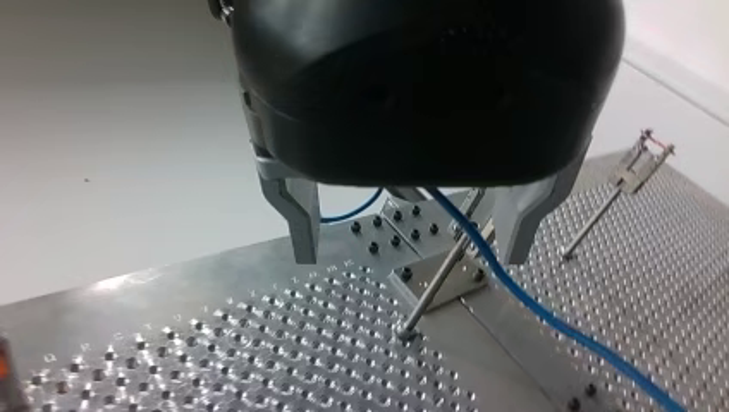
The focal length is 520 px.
The scene depth at the post at (434, 287) is 400 mm.
From where the picture was taken, the spot at (165, 278) is about 392 mm away.
By my estimate, the spot at (657, 103) is 1063 mm from the camera.
Along the camera's viewing axis, the spot at (681, 131) is 1023 mm out.
The nearer to the camera, of the spot at (642, 26) and the spot at (379, 364), is the spot at (379, 364).
The spot at (657, 103) and the post at (434, 287) sit about 898 mm from each other.
